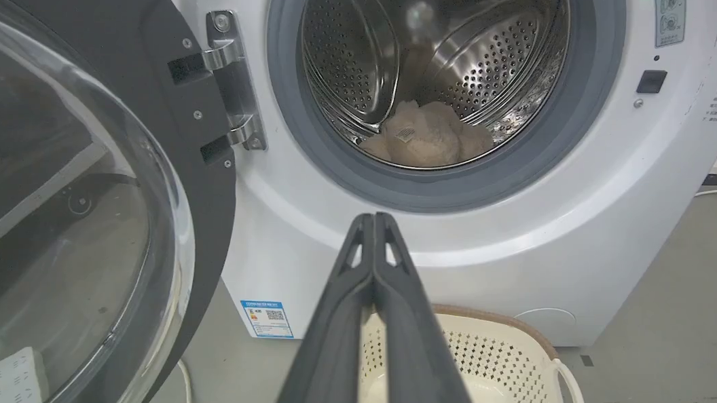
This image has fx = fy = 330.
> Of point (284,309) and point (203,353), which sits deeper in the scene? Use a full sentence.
Between point (284,309) and point (203,353), the one lying at greater depth is point (203,353).
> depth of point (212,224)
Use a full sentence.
Along the camera's viewing axis, point (212,224) is 34.6 cm out.
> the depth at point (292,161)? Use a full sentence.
Point (292,161) lies at roughly 40.2 cm from the camera.
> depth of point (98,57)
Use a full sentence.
The range from the camera to point (98,57) is 22.5 cm.
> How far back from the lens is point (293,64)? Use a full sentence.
The distance between the camera and point (293,64) comes out to 33.2 cm.
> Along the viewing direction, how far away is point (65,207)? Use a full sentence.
Point (65,207) appears at a camera distance of 24.7 cm.
